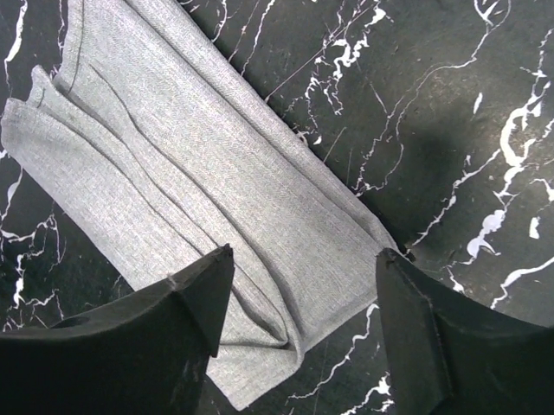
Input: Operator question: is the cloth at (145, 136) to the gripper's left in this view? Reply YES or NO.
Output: YES
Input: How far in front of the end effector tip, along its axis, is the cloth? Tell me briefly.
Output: Around 0.113 m forward.
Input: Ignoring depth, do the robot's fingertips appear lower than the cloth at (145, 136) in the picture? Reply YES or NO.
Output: YES.
